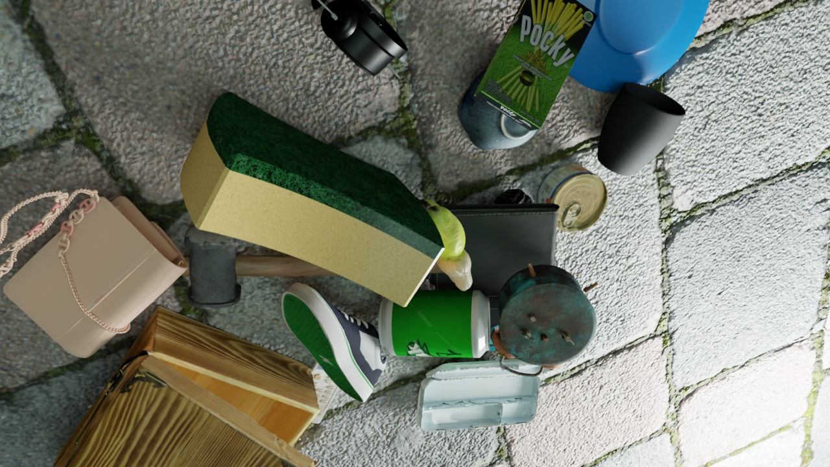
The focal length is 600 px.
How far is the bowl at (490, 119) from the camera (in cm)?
71.7
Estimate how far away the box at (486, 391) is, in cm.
91.5
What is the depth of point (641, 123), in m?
0.735
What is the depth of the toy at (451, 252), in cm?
70.7
